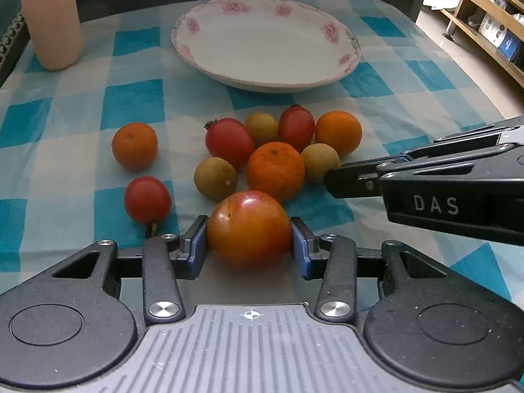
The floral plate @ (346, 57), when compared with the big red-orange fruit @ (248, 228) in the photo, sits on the right.
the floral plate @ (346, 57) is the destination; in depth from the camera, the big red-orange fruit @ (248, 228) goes farther
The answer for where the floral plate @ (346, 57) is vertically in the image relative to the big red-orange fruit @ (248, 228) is up.
